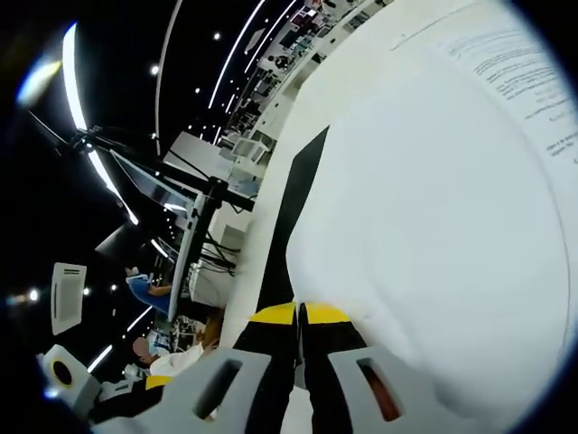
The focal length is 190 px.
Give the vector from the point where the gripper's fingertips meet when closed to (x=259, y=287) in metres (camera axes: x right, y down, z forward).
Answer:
(-0.055, 0.032, 0.129)

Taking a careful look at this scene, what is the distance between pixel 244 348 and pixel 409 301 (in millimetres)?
79

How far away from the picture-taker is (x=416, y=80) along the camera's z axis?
11.6 cm

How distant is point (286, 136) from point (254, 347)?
517mm

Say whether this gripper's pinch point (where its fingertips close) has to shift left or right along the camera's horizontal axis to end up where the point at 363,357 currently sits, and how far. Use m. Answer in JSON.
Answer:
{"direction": "right", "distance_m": 0.022}

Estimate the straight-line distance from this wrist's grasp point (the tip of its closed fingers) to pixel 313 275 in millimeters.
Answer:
36

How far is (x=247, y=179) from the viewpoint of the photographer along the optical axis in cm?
386.6

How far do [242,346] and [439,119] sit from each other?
17.3 cm

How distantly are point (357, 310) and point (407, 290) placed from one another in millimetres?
36

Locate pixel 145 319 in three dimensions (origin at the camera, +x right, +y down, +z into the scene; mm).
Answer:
(-4515, 2949, 3822)

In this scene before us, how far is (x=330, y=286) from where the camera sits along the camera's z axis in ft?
0.441

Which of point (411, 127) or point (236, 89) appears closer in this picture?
point (411, 127)

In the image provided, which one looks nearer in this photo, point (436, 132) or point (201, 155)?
point (436, 132)

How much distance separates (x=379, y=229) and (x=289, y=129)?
47.7 cm

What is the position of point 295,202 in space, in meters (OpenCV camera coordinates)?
(0.000, -0.025, 0.257)

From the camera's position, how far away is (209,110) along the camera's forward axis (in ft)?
13.889

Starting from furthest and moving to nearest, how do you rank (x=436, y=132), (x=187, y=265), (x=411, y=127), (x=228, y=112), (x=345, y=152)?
1. (x=228, y=112)
2. (x=187, y=265)
3. (x=345, y=152)
4. (x=411, y=127)
5. (x=436, y=132)

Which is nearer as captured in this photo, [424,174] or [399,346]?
[399,346]

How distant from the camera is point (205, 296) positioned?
1435mm

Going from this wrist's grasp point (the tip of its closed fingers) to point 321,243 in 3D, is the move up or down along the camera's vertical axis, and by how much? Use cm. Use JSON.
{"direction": "up", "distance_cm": 4.2}

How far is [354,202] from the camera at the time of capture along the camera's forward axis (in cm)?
14.8

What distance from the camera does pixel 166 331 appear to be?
383.5 centimetres

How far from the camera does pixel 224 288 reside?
4.998ft

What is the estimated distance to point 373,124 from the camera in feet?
0.531

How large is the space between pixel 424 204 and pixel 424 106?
3.45 inches

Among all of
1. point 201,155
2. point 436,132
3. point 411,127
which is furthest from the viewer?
point 201,155

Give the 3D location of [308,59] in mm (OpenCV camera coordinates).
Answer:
(148, -1957, 1687)
